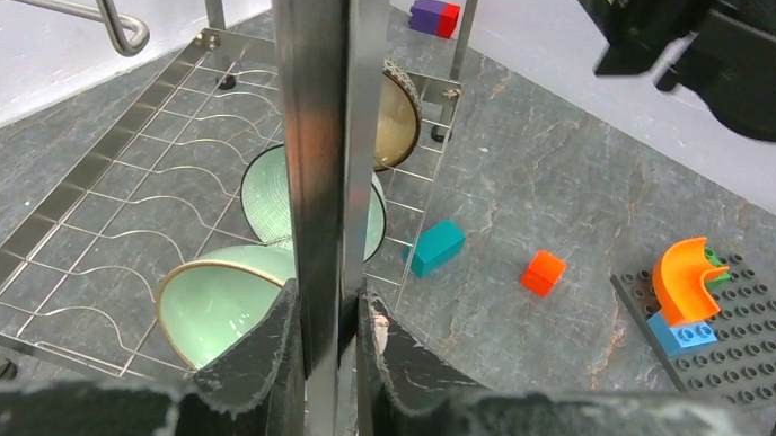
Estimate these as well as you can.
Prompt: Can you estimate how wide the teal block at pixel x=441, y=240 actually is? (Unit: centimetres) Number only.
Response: 3.1

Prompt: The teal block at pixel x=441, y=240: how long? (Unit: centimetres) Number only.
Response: 5.3

